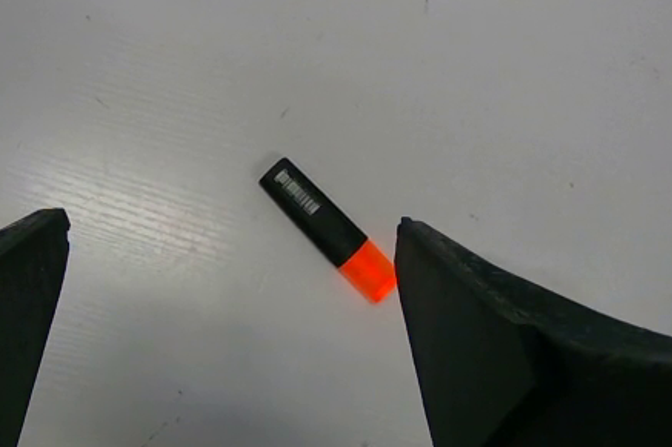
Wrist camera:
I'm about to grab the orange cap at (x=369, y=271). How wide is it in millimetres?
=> From the image, the width of the orange cap at (x=369, y=271) is estimated at 31 millimetres.
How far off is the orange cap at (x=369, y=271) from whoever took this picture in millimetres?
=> The distance from the camera to the orange cap at (x=369, y=271) is 367 millimetres.
